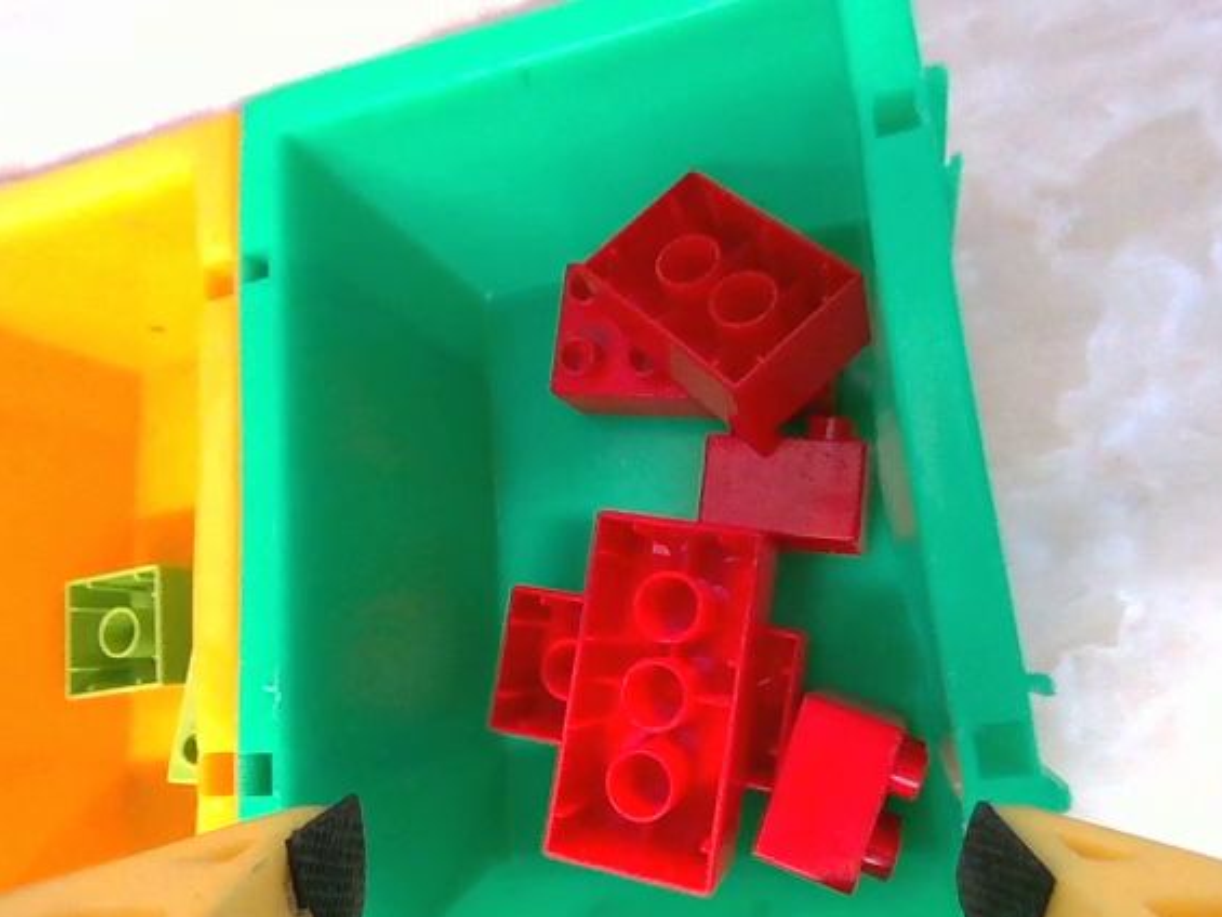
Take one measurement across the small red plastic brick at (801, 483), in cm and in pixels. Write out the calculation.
Actual span ~ 3.1 cm
Edge pixels: (703, 477), (865, 487)
Apparent span = sqrt((865 - 703)**2 + (487 - 477)**2) = 162 px
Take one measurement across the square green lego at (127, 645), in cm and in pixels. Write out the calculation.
Actual span ~ 3.2 cm
Edge pixels: (127, 572), (127, 690)
Apparent span = 690 - 572 = 118 px
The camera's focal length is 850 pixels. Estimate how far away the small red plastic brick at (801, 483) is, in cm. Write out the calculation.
Distance from the camera = focal length * actual span / apparent span = 850 * 3.1 / 162 = 16.3 cm
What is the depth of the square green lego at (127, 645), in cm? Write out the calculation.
Distance from the camera = focal length * actual span / apparent span = 850 * 3.2 / 118 = 23.1 cm
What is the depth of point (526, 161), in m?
0.163
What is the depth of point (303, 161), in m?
0.160
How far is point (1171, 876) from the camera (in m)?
0.071
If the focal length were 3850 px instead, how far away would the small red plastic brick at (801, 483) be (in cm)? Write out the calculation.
Distance from the camera = focal length * actual span / apparent span = 3850 * 3.1 / 162 = 73.7 cm
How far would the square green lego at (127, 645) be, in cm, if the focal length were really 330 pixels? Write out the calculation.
Distance from the camera = focal length * actual span / apparent span = 330 * 3.2 / 118 = 8.9 cm
